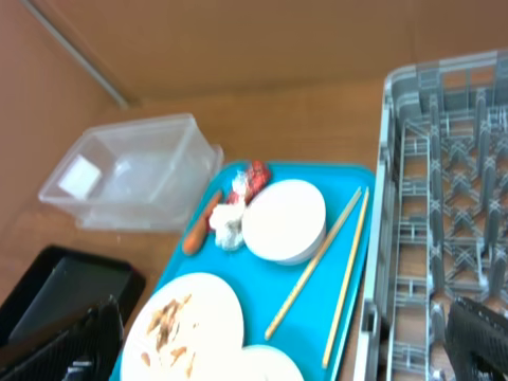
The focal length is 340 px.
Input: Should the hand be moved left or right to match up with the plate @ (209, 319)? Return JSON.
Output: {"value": "left"}
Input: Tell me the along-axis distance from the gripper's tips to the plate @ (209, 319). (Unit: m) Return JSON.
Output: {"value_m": 0.273}
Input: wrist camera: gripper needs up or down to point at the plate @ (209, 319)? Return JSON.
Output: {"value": "down"}
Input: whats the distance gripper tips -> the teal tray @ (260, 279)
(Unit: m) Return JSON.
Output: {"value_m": 0.394}
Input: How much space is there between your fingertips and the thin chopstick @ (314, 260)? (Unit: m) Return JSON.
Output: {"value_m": 0.368}
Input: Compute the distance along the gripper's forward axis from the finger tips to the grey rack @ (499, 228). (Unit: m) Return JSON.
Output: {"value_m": 0.264}
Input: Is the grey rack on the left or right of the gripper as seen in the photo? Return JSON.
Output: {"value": "right"}
